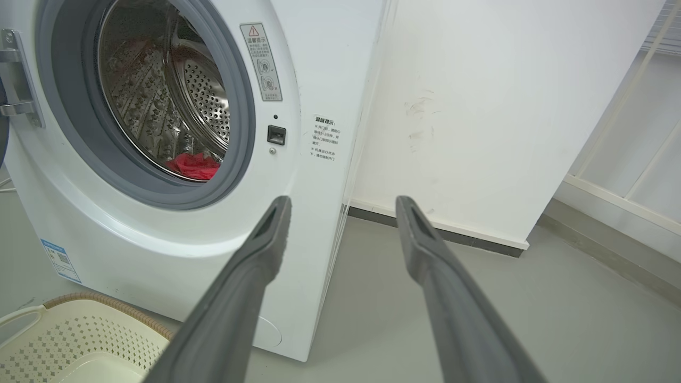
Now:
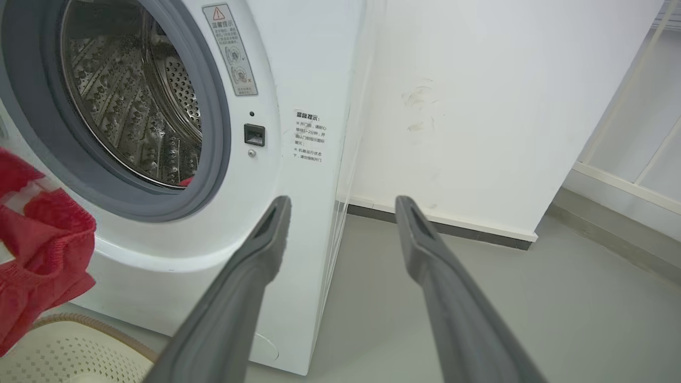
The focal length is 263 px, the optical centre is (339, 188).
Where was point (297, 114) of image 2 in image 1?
[316, 118]
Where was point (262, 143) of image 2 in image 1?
[282, 143]
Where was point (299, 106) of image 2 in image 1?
[319, 111]
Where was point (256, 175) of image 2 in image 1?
[274, 171]
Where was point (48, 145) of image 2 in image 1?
[82, 136]
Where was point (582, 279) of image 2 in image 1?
[571, 287]
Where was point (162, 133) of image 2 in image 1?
[177, 130]
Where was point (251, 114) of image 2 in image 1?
[275, 116]
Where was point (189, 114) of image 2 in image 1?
[203, 113]
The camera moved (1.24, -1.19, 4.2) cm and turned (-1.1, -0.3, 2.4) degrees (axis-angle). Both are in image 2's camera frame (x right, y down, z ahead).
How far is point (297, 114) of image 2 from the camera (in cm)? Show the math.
Same point in image 1: (316, 118)
Lens distortion: small
With the camera's turn undone = (316, 118) rotated by (1.1, 0.3, -2.4) degrees = (314, 114)
Shift in x = 314 − 297 = 17 px
Pixels from centre = 314 − 339 = -25 px
Depth = (focal length × move right − pixels from centre × move ahead) / shift = (263 × 1.24 − (-25) × 4.2) / 17 = (326.12 − (-105)) / 17 = 431.12 / 17 = 25.4 cm
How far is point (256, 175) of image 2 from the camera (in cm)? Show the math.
Same point in image 1: (274, 171)
Lens distortion: small
With the camera's turn undone = (274, 171) rotated by (1.1, 0.3, -2.4) degrees = (275, 169)
Shift in x = 275 − 256 = 19 px
Pixels from centre = 275 − 339 = -64 px
Depth = (focal length × move right − pixels from centre × move ahead) / shift = (263 × 1.24 − (-64) × 4.2) / 19 = (326.12 − (-268.8)) / 19 = 594.92 / 19 = 31.3 cm
